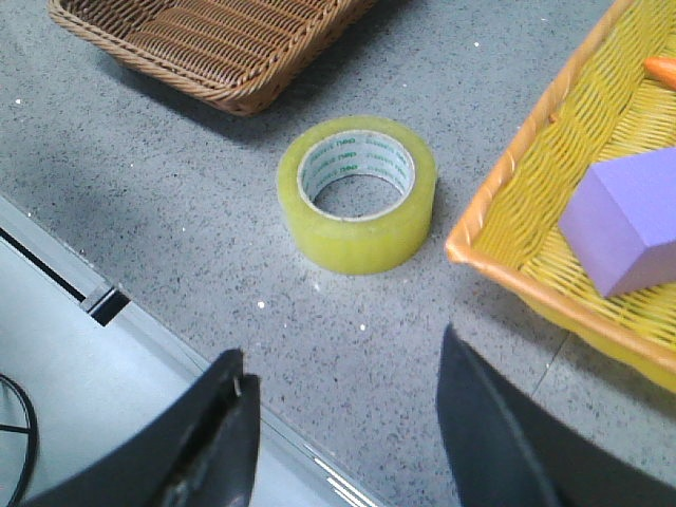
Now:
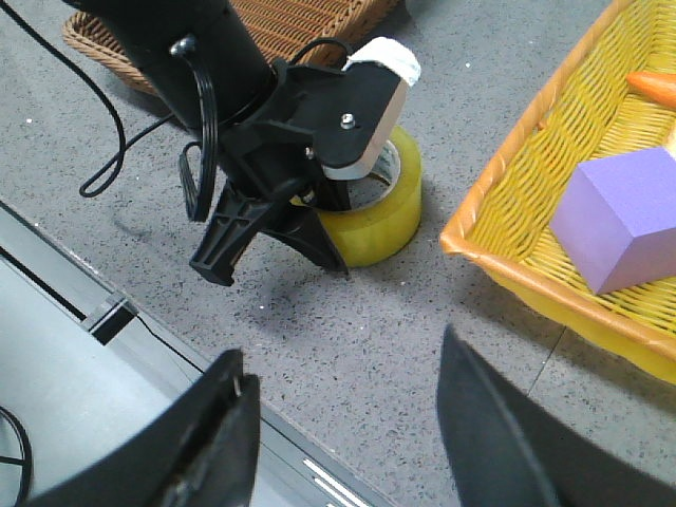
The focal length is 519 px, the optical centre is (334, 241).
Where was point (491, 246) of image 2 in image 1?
[498, 251]
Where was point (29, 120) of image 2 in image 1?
[18, 101]
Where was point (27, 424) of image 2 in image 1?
[32, 393]
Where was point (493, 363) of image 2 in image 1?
[496, 367]
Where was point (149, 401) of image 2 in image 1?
[151, 372]
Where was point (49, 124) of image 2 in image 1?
[39, 105]
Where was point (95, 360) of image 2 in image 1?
[96, 331]
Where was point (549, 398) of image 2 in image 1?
[552, 402]
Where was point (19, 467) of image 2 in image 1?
[25, 435]
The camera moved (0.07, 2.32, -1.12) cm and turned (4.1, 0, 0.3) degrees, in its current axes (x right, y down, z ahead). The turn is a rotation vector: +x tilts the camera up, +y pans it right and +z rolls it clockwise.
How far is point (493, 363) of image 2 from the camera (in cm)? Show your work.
Match in image 1: (496, 367)
Lens distortion: small
Corrected for the turn = (496, 367) rotated by (-4.1, 0, -0.3) degrees = (500, 406)
Parallax in y = 406 - 363 = 43 px
Pixels from centre = 406 - 241 = 165 px
Depth = (focal length * move down - pixels from centre * move ahead) / parallax = (519 * 2.32 - 165 * (-1.12)) / 43 = (1204.08 - (-184.8)) / 43 = 1388.88 / 43 = 32.3 cm
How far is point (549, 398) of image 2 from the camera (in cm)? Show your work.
Match in image 1: (552, 402)
Lens distortion: small
Corrected for the turn = (552, 402) rotated by (-4.1, 0, -0.3) degrees = (558, 443)
Parallax in y = 443 - 398 = 45 px
Pixels from centre = 443 - 241 = 202 px
Depth = (focal length * move down - pixels from centre * move ahead) / parallax = (519 * 2.32 - 202 * (-1.12)) / 45 = (1204.08 - (-226.24)) / 45 = 1430.32 / 45 = 31.8 cm
